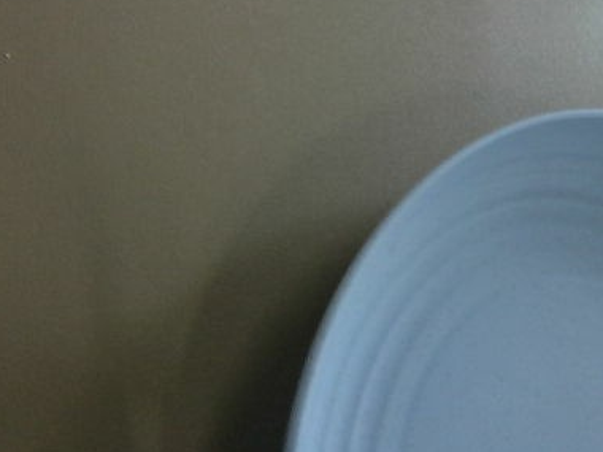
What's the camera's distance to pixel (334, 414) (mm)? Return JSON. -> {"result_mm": 185}
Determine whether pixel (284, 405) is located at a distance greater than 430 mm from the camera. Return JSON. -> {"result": false}
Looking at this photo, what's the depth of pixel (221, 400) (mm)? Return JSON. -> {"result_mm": 187}
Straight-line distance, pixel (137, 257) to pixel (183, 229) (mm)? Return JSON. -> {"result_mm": 14}
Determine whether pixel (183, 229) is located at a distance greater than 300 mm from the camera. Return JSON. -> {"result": false}
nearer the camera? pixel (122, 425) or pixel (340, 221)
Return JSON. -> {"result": "pixel (122, 425)"}
